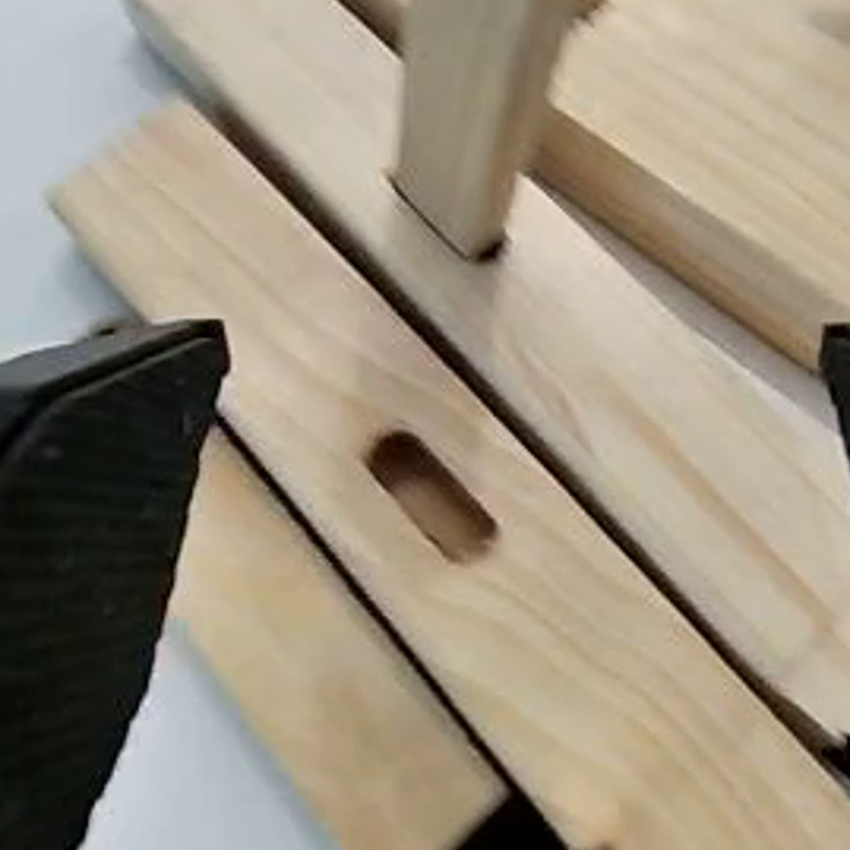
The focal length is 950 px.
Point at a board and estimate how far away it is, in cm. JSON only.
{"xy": [722, 838], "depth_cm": 13.8}
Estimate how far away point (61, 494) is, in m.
0.068
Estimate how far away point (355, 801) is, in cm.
14.7
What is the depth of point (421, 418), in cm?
17.0
